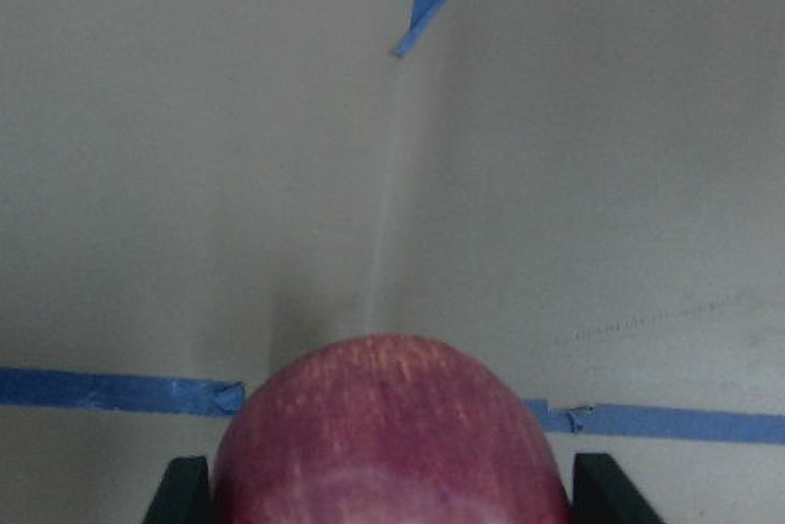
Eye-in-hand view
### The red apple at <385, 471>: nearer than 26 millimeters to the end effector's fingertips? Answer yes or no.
yes

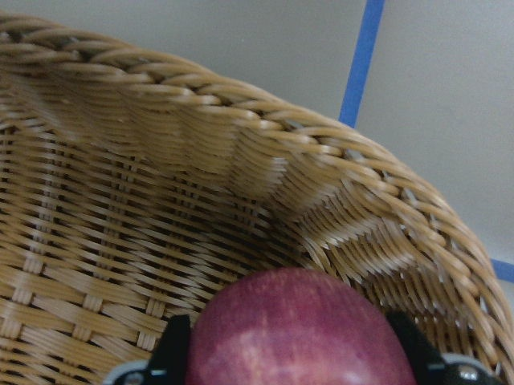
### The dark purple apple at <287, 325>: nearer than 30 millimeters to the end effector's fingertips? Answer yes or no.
no

